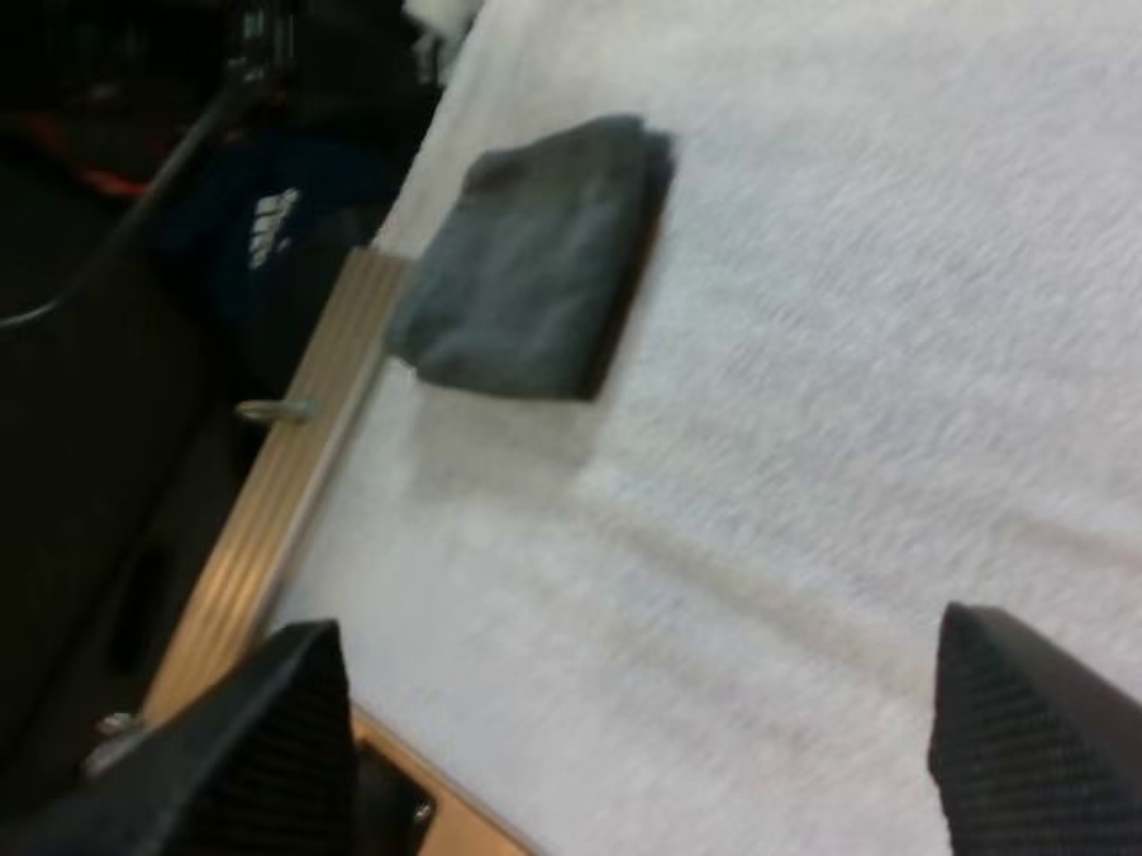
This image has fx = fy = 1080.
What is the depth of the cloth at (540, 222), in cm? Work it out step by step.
Real size ≈ 14.7 cm
Endpoints: (475, 392), (578, 128)
Size in the image = √((578 − 475)² + (392 − 128)²) = 283 px
Distance from the camera = focal length × real size / size in the image = 1080 × 14.7 / 283 = 56.1 cm
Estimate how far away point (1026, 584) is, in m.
0.373
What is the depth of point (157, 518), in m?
0.954
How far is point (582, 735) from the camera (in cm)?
49.1
